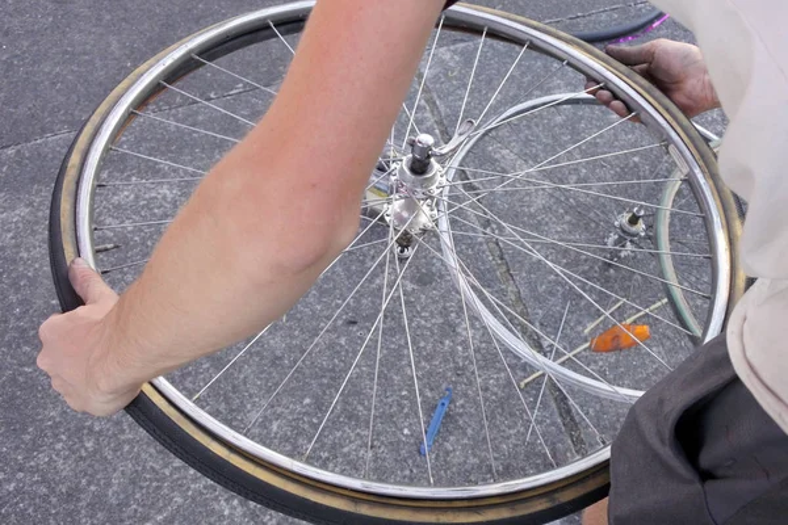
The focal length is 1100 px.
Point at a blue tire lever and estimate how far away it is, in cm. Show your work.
Position in the image: (436, 420)
Edges: (422, 454), (451, 387)
Size in the image = √((451 - 422)² + (454 - 387)²) = 73 px
Actual size ≈ 8.8 cm
Distance = focal length × actual size / size in the image = 1100 × 8.8 / 73 = 132.6 cm
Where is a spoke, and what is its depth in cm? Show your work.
Position in the image: (574, 250)
Edges: (437, 197), (708, 297)
Size in the image = √((708 - 437)² + (297 - 197)²) = 289 px
Actual size ≈ 32.7 cm
Distance = focal length × actual size / size in the image = 1100 × 32.7 / 289 = 124.5 cm
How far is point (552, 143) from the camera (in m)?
1.557
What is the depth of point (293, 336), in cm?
137.2
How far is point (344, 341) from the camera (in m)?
1.372
